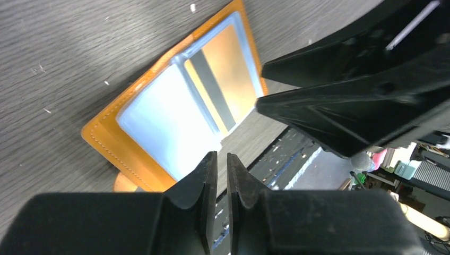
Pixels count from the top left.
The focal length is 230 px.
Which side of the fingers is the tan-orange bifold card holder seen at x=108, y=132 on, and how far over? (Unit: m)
0.069 to the left
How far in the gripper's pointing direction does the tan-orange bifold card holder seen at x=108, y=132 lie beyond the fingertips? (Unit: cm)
0.7
